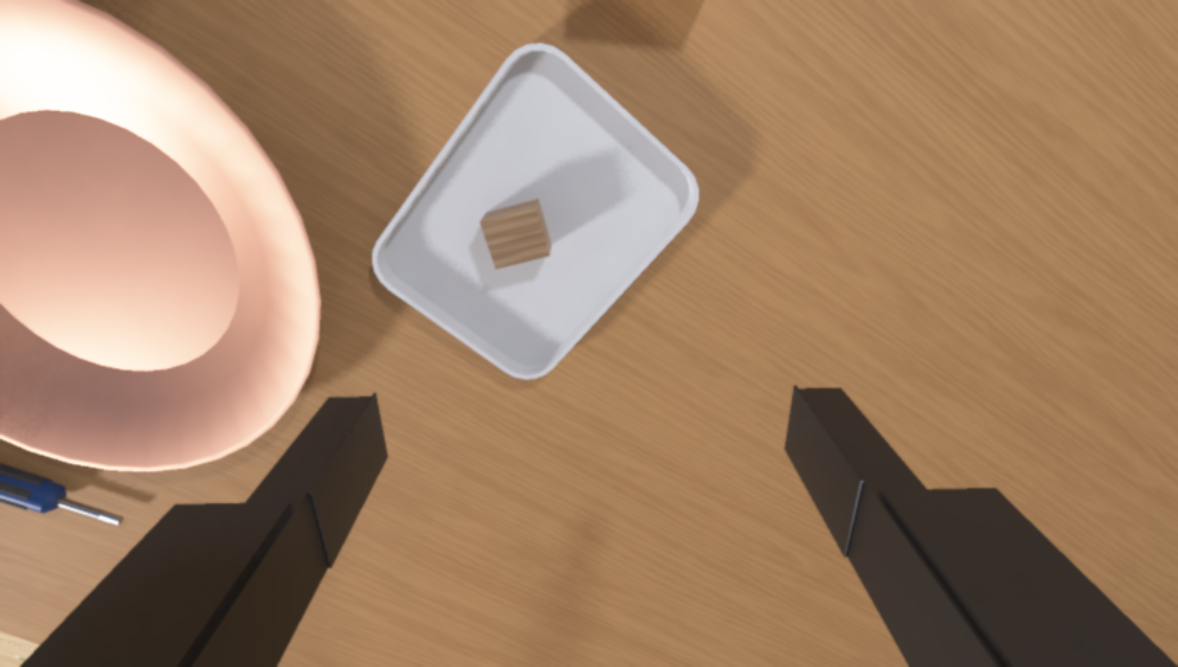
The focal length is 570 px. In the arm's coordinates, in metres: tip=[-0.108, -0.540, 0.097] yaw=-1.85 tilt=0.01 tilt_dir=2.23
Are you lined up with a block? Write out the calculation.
Block: at (516, 234)
Going straight down, the gripper lands at: (584, 265)
Gap right in the picture ≈ -0.027 m
Gap up in the picture ≈ 0.019 m
Picture right, in the arm's axes = (cos(yaw), sin(yaw)) = (cos(-1.85), sin(-1.85)) = (-0.276, -0.961)
Picture up, in the arm's axes = (-sin(yaw), cos(yaw)) = (0.961, -0.276)
Move = gap right × picture right + gap up × picture up = -0.027 × (-0.276, -0.961) + 0.019 × (0.961, -0.276) = (0.026, 0.021) m
Goal = tip + move = (-0.108, -0.540) + (0.026, 0.021) = (-0.082, -0.519) m
Distance to move = √(0.026² + 0.021²) = 0.033 m
Lined up (within 0.02 m)? 0.033 ≥ 0.02, so no
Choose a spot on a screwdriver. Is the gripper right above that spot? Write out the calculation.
Screwdriver: at (42, 495)
Going straight down, the gripper lands at: (584, 265)
Gap right in the picture ≈ -0.283 m
Gap up in the picture ≈ -0.119 m
Picture right, in the arm's axes = (cos(yaw), sin(yaw)) = (cos(-1.85), sin(-1.85)) = (-0.276, -0.961)
Picture up, in the arm's axes = (-sin(yaw), cos(yaw)) = (0.961, -0.276)
Move = gap right × picture right + gap up × picture up = -0.283 × (-0.276, -0.961) + (-0.119) × (0.961, -0.276) = (-0.036, 0.305) m
Goal = tip + move = (-0.108, -0.540) + (-0.036, 0.305) = (-0.144, -0.235) m
Distance to move = √((-0.036)² + 0.305²) = 0.307 m
Lined up (within 0.02 m)? 0.307 ≥ 0.02, so no
